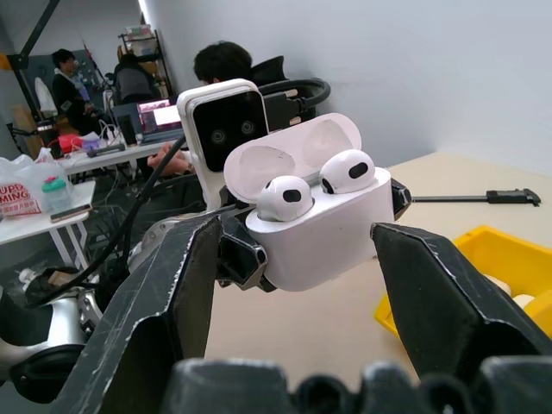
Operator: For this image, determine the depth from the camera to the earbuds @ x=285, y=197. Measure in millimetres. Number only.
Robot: 116
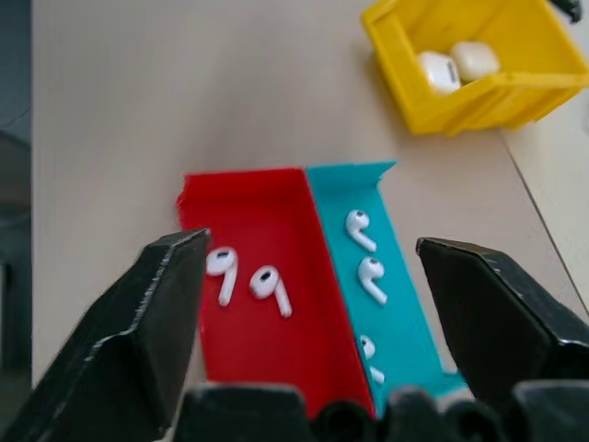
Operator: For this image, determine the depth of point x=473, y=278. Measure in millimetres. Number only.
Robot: 75
